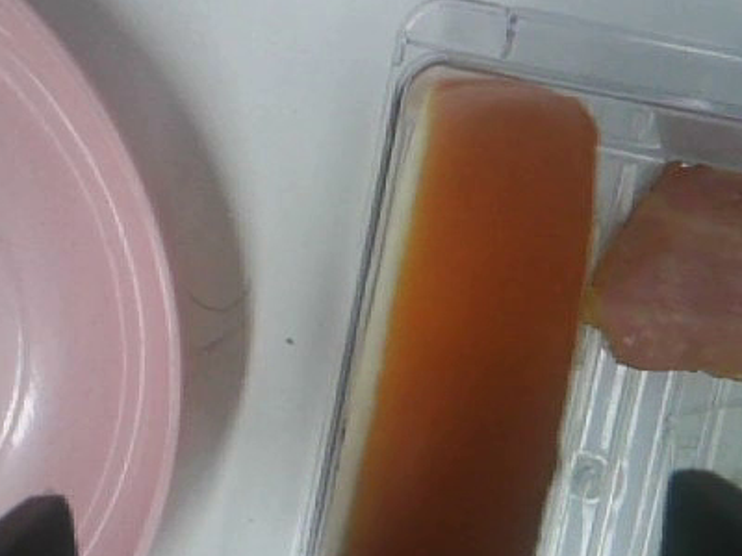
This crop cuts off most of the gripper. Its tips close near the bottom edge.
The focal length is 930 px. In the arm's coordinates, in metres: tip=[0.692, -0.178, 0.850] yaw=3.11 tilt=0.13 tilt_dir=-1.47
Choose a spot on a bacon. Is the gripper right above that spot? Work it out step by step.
Bacon: pixel (733, 277)
Spot straight below the gripper: (357, 549)
Error right in the image ≈ 0.088 m
Error up in the image ≈ 0.017 m
Image right, in the arm's axes = (cos(yaw), sin(yaw)) = (cos(3.11), sin(3.11)) = (-1.000, 0.032)
Image up, in the arm's axes = (-sin(yaw), cos(yaw)) = (-0.032, -1.000)
Move = error right · image right + error up · image up = 0.088 · (-1.000, 0.032) + 0.017 · (-0.032, -1.000) = (-0.089, -0.014) m
Target = tip + move = (0.692, -0.178) + (-0.089, -0.014) = (0.603, -0.192) m
Length of the move = √((-0.089)² + (-0.014)²) = 0.090 m
Lined up (within 0.02 m)? 0.090 ≥ 0.02, so no
